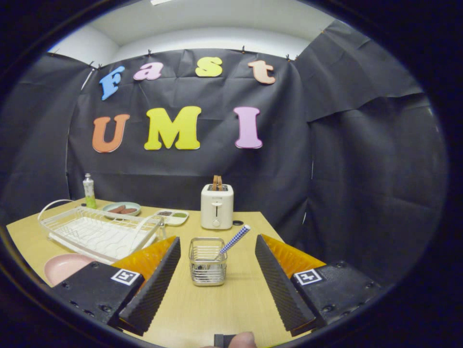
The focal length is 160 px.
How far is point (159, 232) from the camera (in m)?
0.501
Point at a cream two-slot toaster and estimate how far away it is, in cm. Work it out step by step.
Pixel: (216, 199)
Opposite edges: (200, 206), (233, 207)
Apparent size = sqrt((233 - 200)^2 + (207 - 206)^2) = 33 px
Actual size ≈ 11.8 cm
Depth = focal length * actual size / apparent size = 160 * 11.8 / 33 = 57.2 cm
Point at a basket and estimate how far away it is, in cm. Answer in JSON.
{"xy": [208, 261], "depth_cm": 25.1}
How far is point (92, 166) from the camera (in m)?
0.819
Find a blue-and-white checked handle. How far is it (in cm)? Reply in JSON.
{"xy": [244, 230], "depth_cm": 23.8}
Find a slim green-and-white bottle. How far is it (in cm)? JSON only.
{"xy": [88, 182], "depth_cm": 56.9}
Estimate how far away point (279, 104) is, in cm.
88.8
